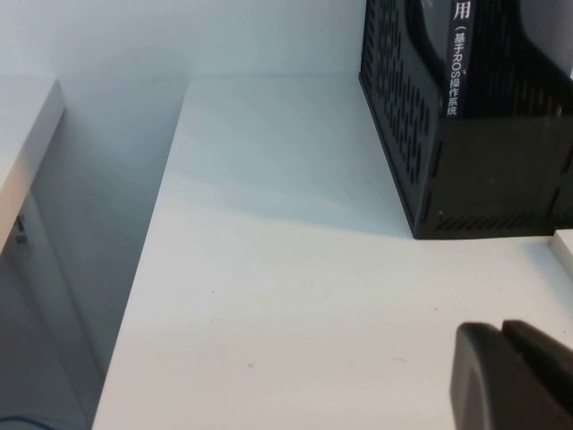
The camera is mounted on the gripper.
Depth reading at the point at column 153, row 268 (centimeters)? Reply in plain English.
Maybe 37.3 centimetres.

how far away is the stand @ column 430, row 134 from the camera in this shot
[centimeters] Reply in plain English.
35.9 centimetres.

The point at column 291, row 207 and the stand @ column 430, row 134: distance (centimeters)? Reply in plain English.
The distance is about 12.2 centimetres.

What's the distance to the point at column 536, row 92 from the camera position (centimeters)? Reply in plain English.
Depth: 40.3 centimetres.

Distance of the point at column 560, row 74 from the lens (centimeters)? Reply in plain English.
It's 37.2 centimetres away.

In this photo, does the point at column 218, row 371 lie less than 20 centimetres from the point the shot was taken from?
No.

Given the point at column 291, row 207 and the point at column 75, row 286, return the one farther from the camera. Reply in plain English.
The point at column 75, row 286 is more distant.

